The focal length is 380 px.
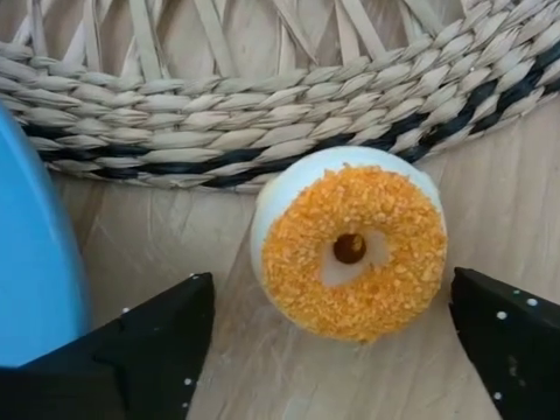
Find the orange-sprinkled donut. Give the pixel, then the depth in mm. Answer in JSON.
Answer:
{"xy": [349, 253], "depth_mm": 94}

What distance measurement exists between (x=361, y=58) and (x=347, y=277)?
0.059 metres

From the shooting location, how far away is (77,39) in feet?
0.346

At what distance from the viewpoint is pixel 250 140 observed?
0.105 metres

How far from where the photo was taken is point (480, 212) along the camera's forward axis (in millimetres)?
109

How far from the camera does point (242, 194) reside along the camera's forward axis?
11.1 centimetres

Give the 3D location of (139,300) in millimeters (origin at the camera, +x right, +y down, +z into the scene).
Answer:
(-42, 27, 113)

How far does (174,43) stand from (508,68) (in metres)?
0.094

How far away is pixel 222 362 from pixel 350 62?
0.308 feet

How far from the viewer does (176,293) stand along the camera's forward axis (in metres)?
0.089

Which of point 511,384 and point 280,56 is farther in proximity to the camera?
point 280,56

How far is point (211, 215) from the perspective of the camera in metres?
0.112

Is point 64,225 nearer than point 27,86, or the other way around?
point 64,225

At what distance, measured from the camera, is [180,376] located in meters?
0.082

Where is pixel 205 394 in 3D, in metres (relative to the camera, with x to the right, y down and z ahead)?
(-0.022, 0.056, 0.113)

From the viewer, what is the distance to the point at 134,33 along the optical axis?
0.345ft

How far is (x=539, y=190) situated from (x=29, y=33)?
5.98 inches
